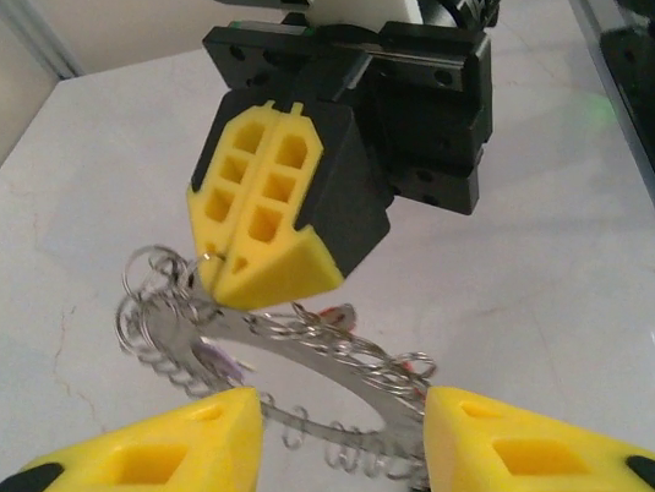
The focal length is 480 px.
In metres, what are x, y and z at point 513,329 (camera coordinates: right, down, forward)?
(0.120, 0.054, 0.310)

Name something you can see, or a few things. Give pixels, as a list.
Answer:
- keyring (311, 362)

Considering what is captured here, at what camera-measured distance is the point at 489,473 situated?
0.061 m

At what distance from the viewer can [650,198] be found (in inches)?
13.20

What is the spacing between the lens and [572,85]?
1.381 feet

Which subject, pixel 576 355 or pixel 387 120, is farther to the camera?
pixel 576 355

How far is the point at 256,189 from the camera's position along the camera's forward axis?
0.481 ft

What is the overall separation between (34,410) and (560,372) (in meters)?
0.385

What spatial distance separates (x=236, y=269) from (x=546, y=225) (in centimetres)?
27.5

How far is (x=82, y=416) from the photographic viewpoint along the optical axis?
36.5cm

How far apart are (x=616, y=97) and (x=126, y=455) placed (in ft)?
1.494

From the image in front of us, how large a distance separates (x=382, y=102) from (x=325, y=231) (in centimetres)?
5.0

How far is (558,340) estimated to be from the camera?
297 mm

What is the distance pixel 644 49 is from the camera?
35.4 cm

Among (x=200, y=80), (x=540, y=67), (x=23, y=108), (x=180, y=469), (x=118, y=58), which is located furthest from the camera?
(x=118, y=58)

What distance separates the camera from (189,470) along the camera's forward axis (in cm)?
6.3

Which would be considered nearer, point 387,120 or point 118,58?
point 387,120

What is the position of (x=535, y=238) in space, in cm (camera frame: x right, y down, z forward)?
(15.0, -0.6, 34.3)
